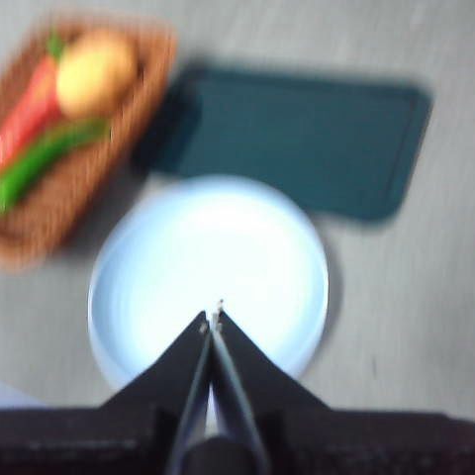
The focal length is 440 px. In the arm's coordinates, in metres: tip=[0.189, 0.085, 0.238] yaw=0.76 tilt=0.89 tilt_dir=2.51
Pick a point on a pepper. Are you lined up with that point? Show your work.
Pepper: pixel (36, 163)
Where the gripper would land if it went straight down: (278, 428)
Gap right in the image ≈ -0.224 m
Gap up in the image ≈ 0.245 m
Image right, in the arm's axes = (cos(yaw), sin(yaw)) = (cos(0.76), sin(0.76)) = (0.725, 0.689)
Image up, in the arm's axes = (-sin(yaw), cos(yaw)) = (-0.689, 0.725)
Move = gap right · image right + gap up · image up = -0.224 · (0.725, 0.689) + 0.245 · (-0.689, 0.725) = (-0.331, 0.023) m
Target = tip + move = (0.189, 0.085) + (-0.331, 0.023) = (-0.142, 0.108) m
Length of the move = √((-0.331)² + 0.023²) = 0.332 m
Lined up (within 0.02 m)? 0.332 ≥ 0.02, so no
